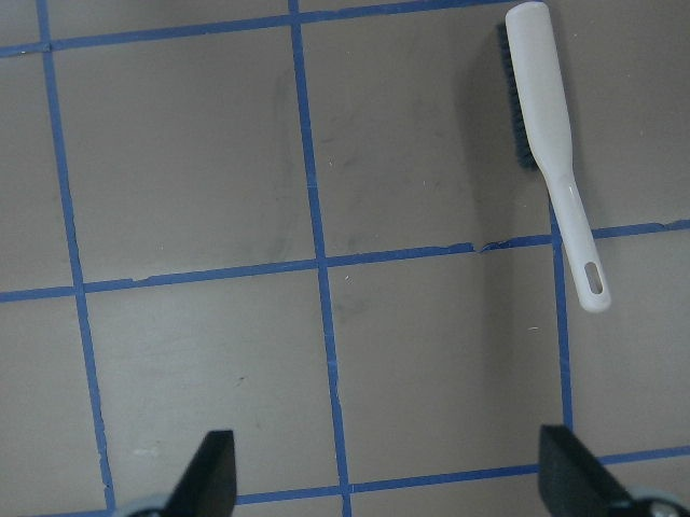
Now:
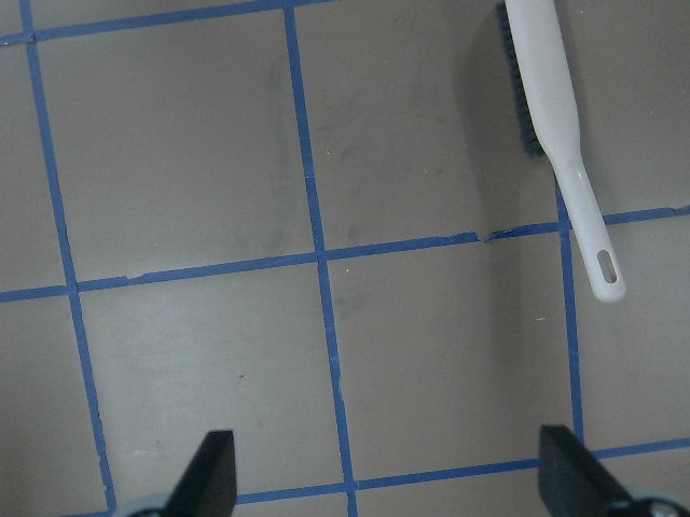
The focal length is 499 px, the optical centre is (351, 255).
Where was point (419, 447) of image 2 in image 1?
[414, 451]
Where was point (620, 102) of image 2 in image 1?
[611, 121]
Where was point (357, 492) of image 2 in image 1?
[352, 495]
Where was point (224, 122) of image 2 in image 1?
[231, 132]
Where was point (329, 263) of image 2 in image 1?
[329, 270]
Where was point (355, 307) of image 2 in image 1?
[353, 313]
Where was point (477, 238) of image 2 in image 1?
[472, 249]
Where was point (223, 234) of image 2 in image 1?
[227, 239]
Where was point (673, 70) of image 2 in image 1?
[662, 91]
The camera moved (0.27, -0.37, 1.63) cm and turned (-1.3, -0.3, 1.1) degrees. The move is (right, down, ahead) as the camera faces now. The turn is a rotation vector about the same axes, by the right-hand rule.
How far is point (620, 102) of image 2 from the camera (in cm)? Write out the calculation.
In image 1: (611, 121)
Lens distortion: small
Corrected for the turn = (611, 121) rotated by (1.3, 0.3, -1.1) degrees = (613, 103)
Parallax in x = 613 − 620 = -7 px, too small to triangulate
Depth by eye ≈ 47.5 cm
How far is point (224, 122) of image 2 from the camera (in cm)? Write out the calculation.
In image 1: (231, 132)
Lens distortion: small
Corrected for the turn = (231, 132) rotated by (1.3, 0.3, -1.1) degrees = (231, 122)
Parallax in x = 231 − 224 = 7 px, too small to triangulate
Depth by eye ≈ 47.3 cm
